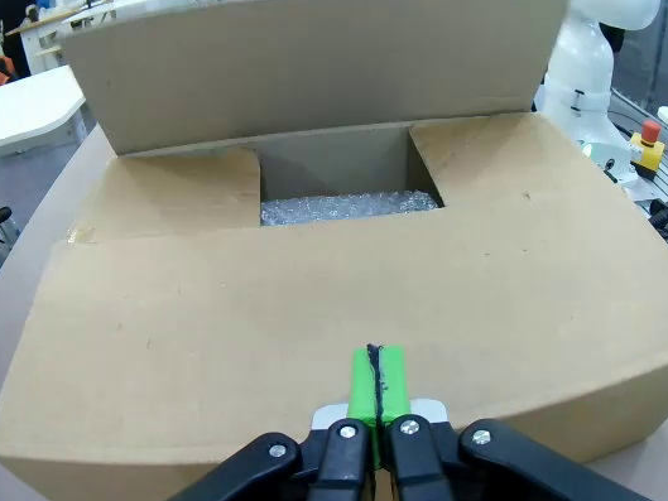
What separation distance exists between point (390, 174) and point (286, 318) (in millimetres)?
205

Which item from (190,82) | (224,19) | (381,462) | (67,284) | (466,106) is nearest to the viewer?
(381,462)

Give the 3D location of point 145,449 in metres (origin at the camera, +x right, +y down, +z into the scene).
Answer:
(-0.069, 0.073, 0.147)

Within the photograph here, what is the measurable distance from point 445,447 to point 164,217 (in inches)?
8.61

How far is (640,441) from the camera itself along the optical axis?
0.740 ft

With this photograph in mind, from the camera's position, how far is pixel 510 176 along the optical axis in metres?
0.275

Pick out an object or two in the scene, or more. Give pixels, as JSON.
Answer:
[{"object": "clocks", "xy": [350, 206]}]

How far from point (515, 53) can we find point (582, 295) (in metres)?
0.194

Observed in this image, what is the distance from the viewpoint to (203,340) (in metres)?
0.187

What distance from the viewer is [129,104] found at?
286 mm

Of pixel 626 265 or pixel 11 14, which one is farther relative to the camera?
pixel 11 14

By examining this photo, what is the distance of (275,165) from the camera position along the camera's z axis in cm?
34.6

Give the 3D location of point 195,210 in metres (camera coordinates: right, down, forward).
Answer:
(-0.084, -0.024, 0.268)

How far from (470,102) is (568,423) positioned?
0.250m

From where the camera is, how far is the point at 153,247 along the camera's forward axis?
9.26 inches

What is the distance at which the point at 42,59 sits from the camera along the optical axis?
3.291 m

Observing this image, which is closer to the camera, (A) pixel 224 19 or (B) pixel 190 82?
(A) pixel 224 19

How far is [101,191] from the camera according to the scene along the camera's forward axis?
0.964ft
